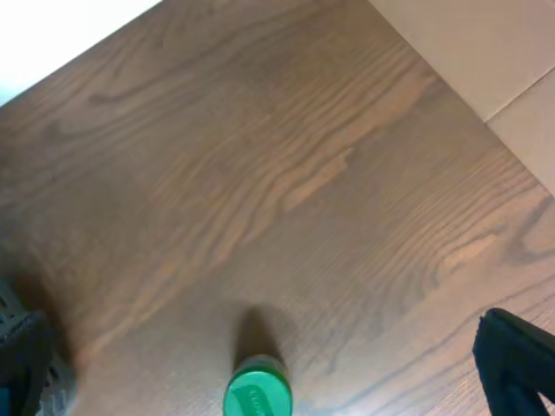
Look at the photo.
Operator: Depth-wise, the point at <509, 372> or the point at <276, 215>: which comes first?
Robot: the point at <509, 372>
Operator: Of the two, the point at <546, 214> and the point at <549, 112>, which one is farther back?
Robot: the point at <546, 214>
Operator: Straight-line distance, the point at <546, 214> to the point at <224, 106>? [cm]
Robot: 42.9 cm
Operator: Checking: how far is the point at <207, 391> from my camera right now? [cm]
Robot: 43.1 cm
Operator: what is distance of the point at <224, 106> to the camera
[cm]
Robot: 49.8 cm
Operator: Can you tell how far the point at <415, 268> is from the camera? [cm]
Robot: 45.6 cm
